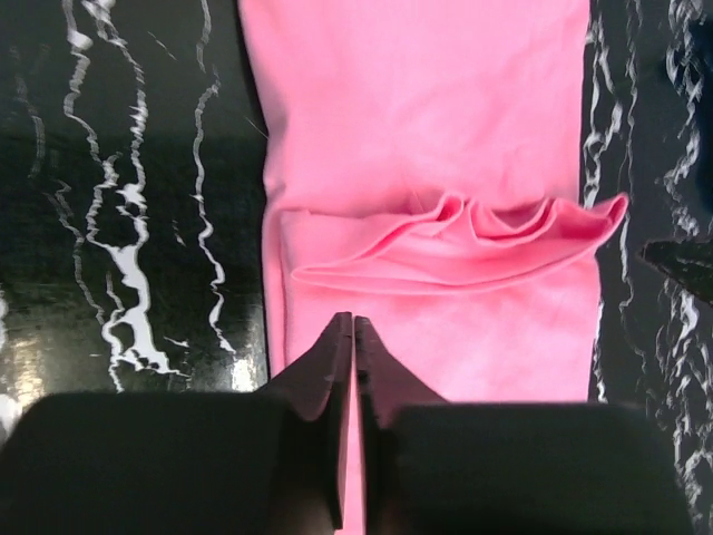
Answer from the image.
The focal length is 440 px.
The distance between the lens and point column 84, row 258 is 191 mm.
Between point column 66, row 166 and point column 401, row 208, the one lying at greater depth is point column 401, row 208.
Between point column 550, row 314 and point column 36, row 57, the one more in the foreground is point column 36, row 57.
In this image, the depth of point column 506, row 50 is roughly 276 mm.
